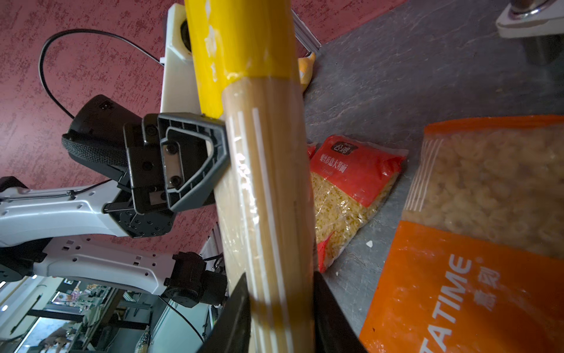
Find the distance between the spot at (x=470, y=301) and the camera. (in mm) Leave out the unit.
152
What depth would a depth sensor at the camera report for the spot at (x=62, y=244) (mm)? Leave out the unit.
328
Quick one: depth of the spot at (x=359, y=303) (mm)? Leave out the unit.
248
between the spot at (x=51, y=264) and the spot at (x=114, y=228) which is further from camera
spot at (x=51, y=264)
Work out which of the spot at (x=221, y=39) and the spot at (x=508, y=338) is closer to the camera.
spot at (x=221, y=39)
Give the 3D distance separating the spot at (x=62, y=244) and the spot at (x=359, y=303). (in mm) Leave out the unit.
469
